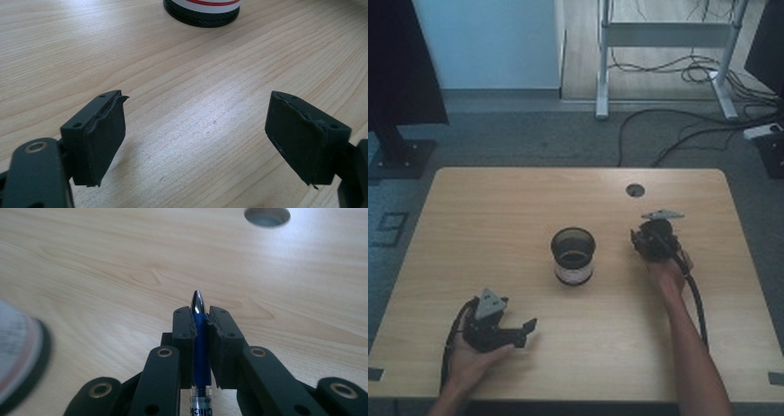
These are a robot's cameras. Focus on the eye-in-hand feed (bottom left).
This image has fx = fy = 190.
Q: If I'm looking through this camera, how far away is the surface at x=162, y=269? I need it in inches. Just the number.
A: 7.1
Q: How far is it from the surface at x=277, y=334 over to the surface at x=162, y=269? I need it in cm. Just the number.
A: 11.4
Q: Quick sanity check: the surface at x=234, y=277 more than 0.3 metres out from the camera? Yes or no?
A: No
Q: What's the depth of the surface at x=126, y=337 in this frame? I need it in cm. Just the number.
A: 14.6
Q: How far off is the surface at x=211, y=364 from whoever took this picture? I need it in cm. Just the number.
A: 8.9
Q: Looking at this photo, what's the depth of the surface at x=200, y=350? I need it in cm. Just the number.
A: 9.2
